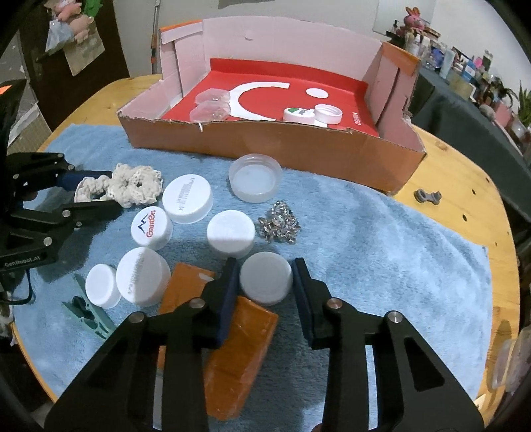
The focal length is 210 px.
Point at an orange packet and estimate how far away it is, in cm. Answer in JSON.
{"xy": [239, 349], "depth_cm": 8.7}
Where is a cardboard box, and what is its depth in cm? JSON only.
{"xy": [265, 143], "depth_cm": 13.9}
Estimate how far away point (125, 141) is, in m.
0.187
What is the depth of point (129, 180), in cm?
13.6
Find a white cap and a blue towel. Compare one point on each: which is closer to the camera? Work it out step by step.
White cap: at (265, 282), depth ~ 10.7 cm
Blue towel: at (382, 239), depth ~ 13.0 cm
Compare the depths: 10.7 < 13.0
Answer: white cap
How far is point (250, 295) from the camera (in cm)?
10.4
